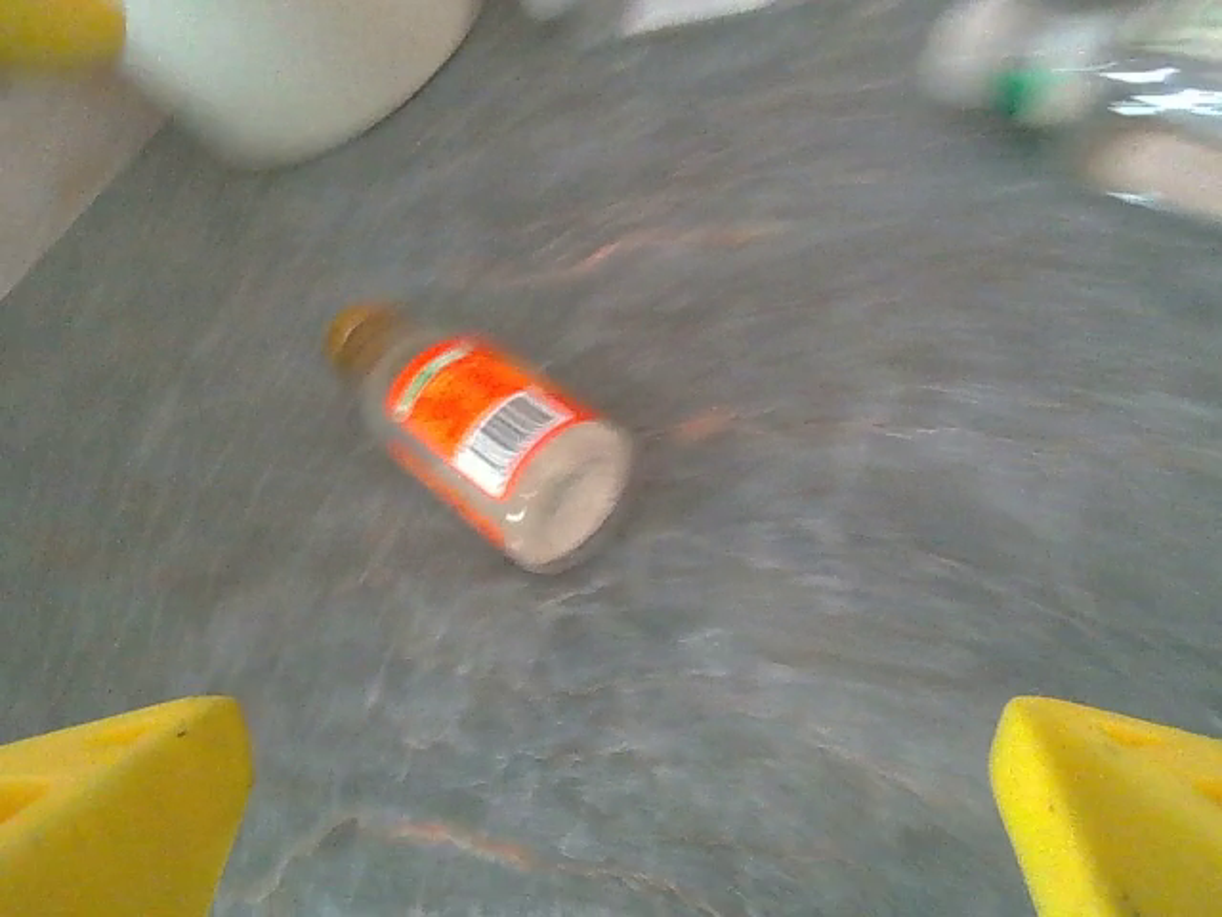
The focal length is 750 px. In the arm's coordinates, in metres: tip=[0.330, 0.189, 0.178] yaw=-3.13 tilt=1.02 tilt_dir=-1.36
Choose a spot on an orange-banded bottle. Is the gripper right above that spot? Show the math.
Orange-banded bottle: at (506, 447)
Spot straight below the gripper: (785, 825)
Error right in the image ≈ -0.071 m
Error up in the image ≈ 0.111 m
Image right, in the arm's axes = (cos(yaw), sin(yaw)) = (cos(-3.13), sin(-3.13)) = (-1.000, -0.012)
Image up, in the arm's axes = (-sin(yaw), cos(yaw)) = (0.012, -1.000)
Move = error right × image right + error up × image up = -0.071 × (-1.000, -0.012) + 0.111 × (0.012, -1.000) = (0.072, -0.110) m
New position = tip + move = (0.330, 0.189) + (0.072, -0.110) = (0.402, 0.079) m
Distance to move = √(0.072² + (-0.110)²) = 0.131 m
Lined up (within 0.02 m)? 0.131 ≥ 0.02, so no
